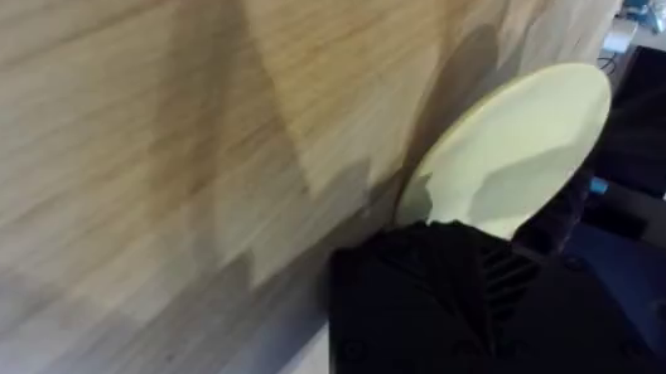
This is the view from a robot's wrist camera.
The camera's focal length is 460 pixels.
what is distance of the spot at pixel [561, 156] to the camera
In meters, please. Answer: 0.207 m, roughly.
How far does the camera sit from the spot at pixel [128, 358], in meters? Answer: Its depth is about 0.088 m.
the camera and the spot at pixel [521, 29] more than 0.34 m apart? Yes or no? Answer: No.
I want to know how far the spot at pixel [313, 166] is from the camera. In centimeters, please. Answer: Roughly 12.1 cm from the viewpoint.
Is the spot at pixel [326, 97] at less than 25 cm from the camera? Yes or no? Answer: Yes.
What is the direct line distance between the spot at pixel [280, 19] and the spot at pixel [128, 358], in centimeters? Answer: Roughly 7.3 cm.
